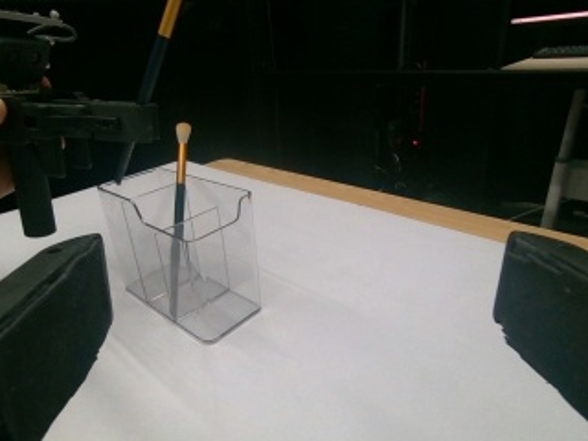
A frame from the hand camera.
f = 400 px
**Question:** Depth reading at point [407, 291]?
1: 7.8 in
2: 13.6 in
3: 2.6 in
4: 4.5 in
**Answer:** 2: 13.6 in

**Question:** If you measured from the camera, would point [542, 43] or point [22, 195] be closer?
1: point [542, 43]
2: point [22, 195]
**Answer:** 2: point [22, 195]

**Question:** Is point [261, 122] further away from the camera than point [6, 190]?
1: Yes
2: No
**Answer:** 1: Yes

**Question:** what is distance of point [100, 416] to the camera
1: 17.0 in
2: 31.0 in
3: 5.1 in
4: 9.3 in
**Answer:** 4: 9.3 in

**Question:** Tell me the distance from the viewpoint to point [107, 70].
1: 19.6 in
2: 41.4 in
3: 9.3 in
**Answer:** 2: 41.4 in

